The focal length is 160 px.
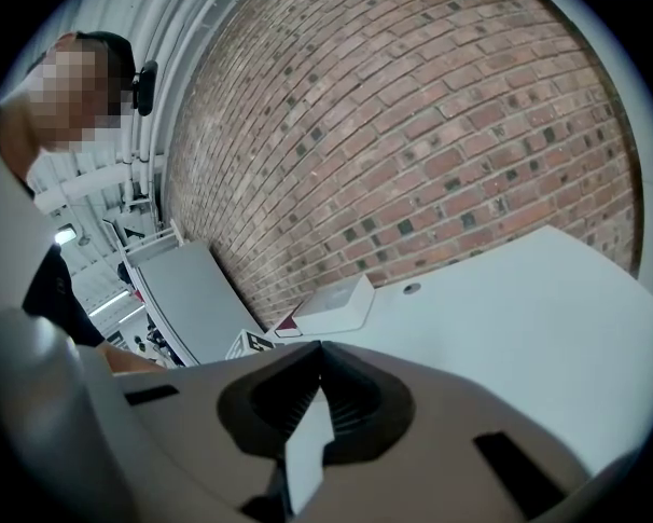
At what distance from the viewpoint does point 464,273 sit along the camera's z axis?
1.197 ft

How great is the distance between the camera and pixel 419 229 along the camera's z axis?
447 mm

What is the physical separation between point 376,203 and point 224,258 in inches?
43.63

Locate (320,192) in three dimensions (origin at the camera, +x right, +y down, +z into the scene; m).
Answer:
(-0.020, -0.242, 0.543)

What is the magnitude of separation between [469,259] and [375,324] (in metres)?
0.345

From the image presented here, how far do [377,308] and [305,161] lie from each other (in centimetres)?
55.1

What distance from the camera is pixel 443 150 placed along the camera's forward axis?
0.325m

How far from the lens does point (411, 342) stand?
0.297 m

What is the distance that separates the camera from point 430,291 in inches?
15.67

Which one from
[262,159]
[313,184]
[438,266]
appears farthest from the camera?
[262,159]

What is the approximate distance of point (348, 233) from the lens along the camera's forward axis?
0.563 meters

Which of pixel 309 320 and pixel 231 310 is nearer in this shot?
pixel 309 320

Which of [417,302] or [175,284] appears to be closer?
[417,302]

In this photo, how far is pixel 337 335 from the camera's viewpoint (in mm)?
469

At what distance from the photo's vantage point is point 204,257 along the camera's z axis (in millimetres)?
987

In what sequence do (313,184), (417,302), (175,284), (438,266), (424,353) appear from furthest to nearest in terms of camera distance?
(175,284) → (313,184) → (438,266) → (417,302) → (424,353)

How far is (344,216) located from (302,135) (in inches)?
12.76

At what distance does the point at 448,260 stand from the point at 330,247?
41.4 cm

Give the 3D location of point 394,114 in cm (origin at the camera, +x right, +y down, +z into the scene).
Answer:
(19.0, -40.2, 33.6)

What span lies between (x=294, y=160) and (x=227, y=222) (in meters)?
0.614

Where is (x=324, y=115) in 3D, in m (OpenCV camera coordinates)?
(-0.004, -0.464, 0.415)

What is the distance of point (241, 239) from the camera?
882mm

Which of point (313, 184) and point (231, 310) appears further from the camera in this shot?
point (231, 310)
